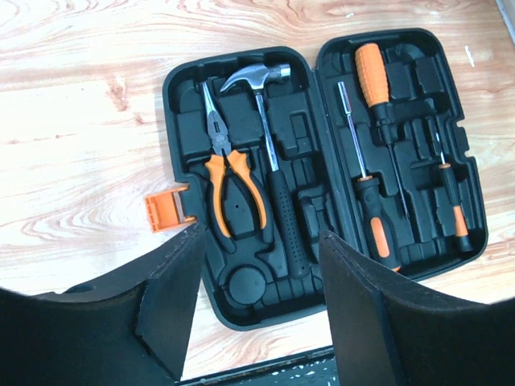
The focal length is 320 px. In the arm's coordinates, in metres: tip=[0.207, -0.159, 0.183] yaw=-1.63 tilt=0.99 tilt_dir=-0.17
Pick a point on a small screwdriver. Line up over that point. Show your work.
Small screwdriver: pixel (447, 173)
Going straight down, the gripper lands at: (236, 232)
Offset right in the picture ~ 0.219 m
Offset up in the picture ~ 0.066 m
Picture right, in the arm's axes = (cos(yaw), sin(yaw)) = (cos(-1.63), sin(-1.63)) = (-0.059, -0.998)
Picture up, in the arm's axes = (-sin(yaw), cos(yaw)) = (0.998, -0.059)
Move = offset right * picture right + offset up * picture up = 0.219 * (-0.059, -0.998) + 0.066 * (0.998, -0.059) = (0.053, -0.222) m
New position = tip + move = (0.207, -0.159) + (0.053, -0.222) = (0.260, -0.381) m
Length of the move = sqrt(0.053**2 + (-0.222)**2) = 0.228 m
Lined up already (within 0.02 m)? 0.228 >= 0.02, so no
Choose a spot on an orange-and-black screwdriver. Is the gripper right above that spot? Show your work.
Orange-and-black screwdriver: pixel (368, 59)
Going straight down, the gripper lands at: (236, 232)
Offset right in the picture ~ 0.128 m
Offset up in the picture ~ 0.178 m
Picture right, in the arm's axes = (cos(yaw), sin(yaw)) = (cos(-1.63), sin(-1.63)) = (-0.059, -0.998)
Picture up, in the arm's axes = (-sin(yaw), cos(yaw)) = (0.998, -0.059)
Move = offset right * picture right + offset up * picture up = 0.128 * (-0.059, -0.998) + 0.178 * (0.998, -0.059) = (0.170, -0.138) m
New position = tip + move = (0.207, -0.159) + (0.170, -0.138) = (0.377, -0.297) m
Length of the move = sqrt(0.170**2 + (-0.138)**2) = 0.219 m
Lined up (within 0.02 m)? 0.219 >= 0.02, so no
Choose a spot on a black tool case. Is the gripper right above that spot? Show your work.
Black tool case: pixel (253, 291)
Going straight down, the gripper lands at: (236, 232)
Offset right in the picture ~ 0.017 m
Offset up in the picture ~ -0.055 m
Picture right, in the arm's axes = (cos(yaw), sin(yaw)) = (cos(-1.63), sin(-1.63)) = (-0.059, -0.998)
Picture up, in the arm's axes = (-sin(yaw), cos(yaw)) = (0.998, -0.059)
Move = offset right * picture right + offset up * picture up = 0.017 * (-0.059, -0.998) + (-0.055) * (0.998, -0.059) = (-0.056, -0.014) m
New position = tip + move = (0.207, -0.159) + (-0.056, -0.014) = (0.151, -0.173) m
Length of the move = sqrt((-0.056)**2 + (-0.014)**2) = 0.058 m
Lined up (within 0.02 m)? 0.058 >= 0.02, so no
